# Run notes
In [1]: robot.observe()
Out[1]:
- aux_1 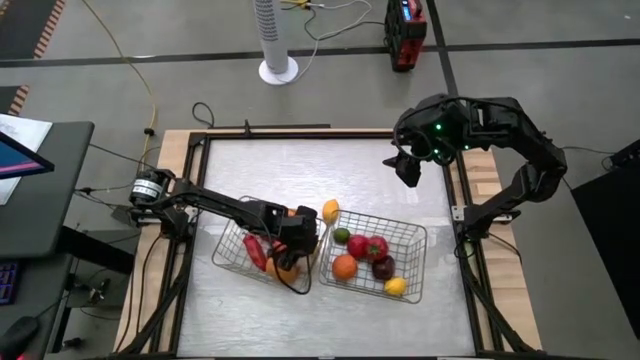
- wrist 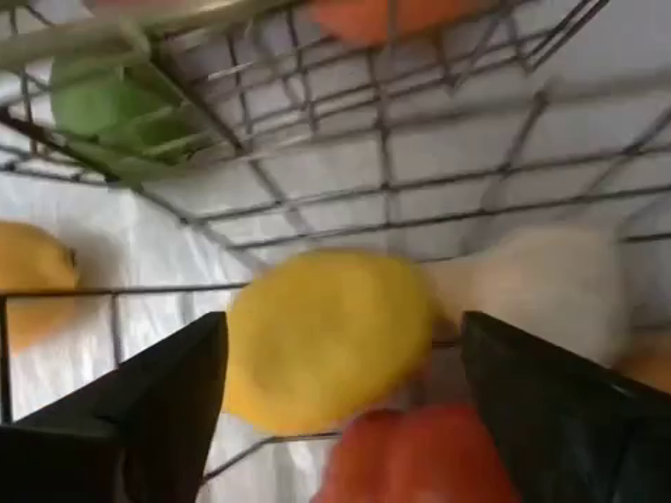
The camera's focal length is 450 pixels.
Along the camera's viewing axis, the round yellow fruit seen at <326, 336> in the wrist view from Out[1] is 13.0 cm out.
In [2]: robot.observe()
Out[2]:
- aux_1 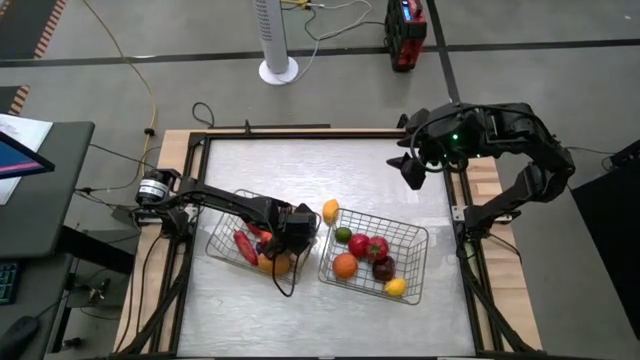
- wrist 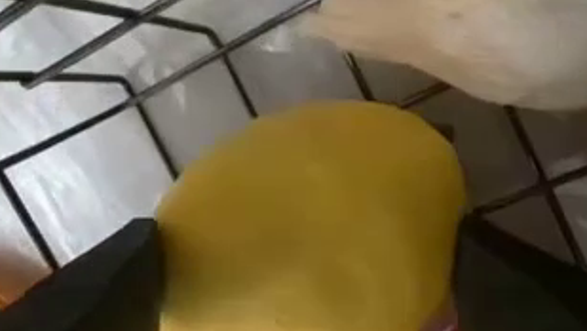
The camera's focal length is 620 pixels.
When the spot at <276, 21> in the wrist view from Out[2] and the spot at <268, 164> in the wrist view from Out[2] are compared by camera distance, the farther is the spot at <276, 21> in the wrist view from Out[2].
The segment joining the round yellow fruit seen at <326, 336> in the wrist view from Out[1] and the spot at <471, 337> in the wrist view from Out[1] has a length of 4.4 cm.
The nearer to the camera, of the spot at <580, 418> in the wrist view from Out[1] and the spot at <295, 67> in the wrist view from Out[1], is the spot at <580, 418> in the wrist view from Out[1].
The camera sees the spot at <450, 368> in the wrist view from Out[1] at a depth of 16.1 cm.
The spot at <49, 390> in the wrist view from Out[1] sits 18.0 cm from the camera.
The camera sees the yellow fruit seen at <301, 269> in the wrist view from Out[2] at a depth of 9.9 cm.
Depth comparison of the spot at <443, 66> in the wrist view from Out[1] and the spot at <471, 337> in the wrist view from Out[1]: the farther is the spot at <443, 66> in the wrist view from Out[1].
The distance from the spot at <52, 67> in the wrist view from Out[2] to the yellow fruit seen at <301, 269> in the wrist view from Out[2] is 7.1 cm.
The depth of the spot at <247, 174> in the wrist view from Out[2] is 10.4 cm.
